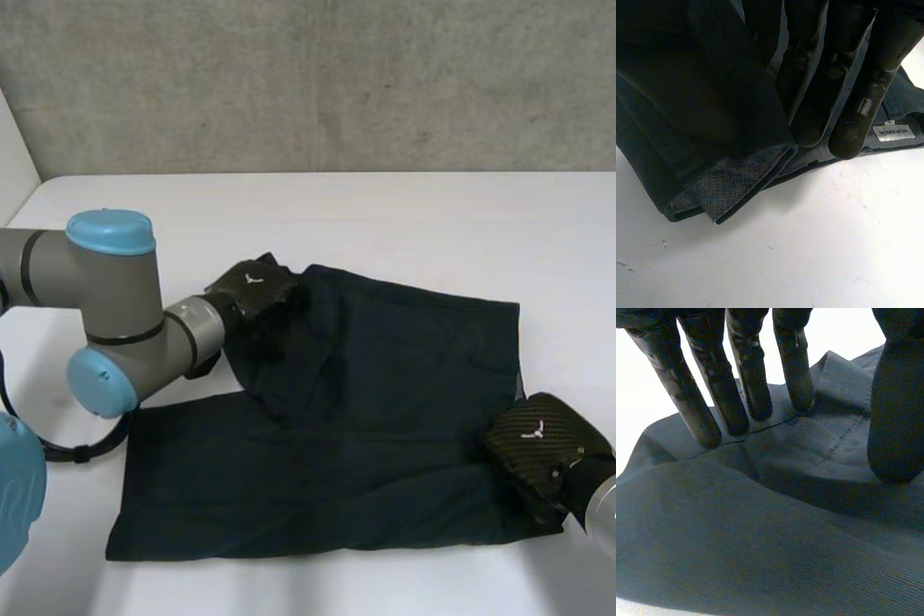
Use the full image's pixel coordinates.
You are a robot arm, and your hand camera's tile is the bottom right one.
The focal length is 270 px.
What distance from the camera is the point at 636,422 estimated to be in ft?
1.70

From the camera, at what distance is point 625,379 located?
49.8 centimetres

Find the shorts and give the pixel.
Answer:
(776, 535)

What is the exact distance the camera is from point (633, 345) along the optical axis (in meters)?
0.50

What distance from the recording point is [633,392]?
508 mm
